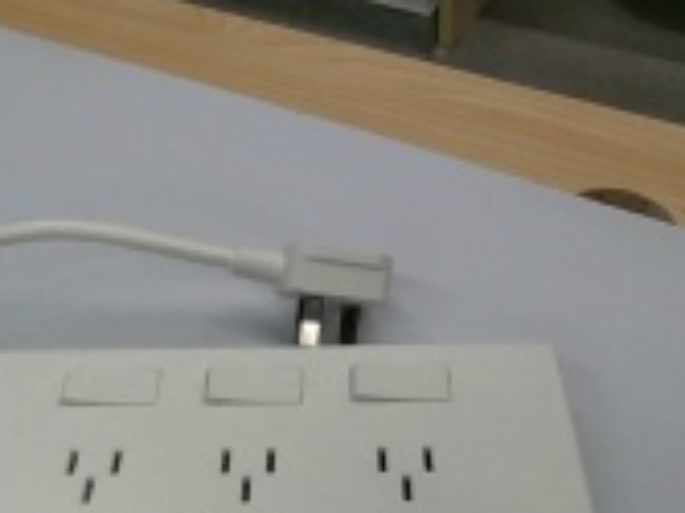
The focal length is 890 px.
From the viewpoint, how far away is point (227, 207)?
369 millimetres

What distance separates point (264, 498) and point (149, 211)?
162 millimetres

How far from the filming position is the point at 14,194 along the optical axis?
379mm

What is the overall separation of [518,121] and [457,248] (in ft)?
0.403

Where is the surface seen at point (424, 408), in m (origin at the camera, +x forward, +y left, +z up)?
(0.264, -0.024, -0.044)

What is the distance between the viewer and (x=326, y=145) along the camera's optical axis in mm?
399

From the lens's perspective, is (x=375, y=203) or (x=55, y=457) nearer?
(x=55, y=457)

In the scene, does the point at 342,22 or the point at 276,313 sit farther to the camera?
the point at 342,22

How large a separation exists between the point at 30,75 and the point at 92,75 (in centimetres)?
3.3

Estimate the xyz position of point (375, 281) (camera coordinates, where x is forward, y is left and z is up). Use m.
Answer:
(0.296, -0.011, -0.008)

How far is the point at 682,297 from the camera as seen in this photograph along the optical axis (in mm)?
326

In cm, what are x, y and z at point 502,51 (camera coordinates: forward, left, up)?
(159.5, -28.5, 36.9)

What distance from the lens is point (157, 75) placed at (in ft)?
1.460

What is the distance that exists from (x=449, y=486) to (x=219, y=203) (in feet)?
0.564

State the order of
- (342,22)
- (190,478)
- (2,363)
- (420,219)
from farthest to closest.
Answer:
(342,22)
(420,219)
(2,363)
(190,478)

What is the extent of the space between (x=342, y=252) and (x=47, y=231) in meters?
0.098

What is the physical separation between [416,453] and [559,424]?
4.2 cm

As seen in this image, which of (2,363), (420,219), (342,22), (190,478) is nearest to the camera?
(190,478)

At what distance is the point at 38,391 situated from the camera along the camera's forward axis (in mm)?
271

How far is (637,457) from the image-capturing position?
0.279 meters

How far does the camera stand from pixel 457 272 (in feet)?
1.111

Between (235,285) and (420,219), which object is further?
(420,219)

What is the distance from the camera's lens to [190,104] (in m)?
0.426
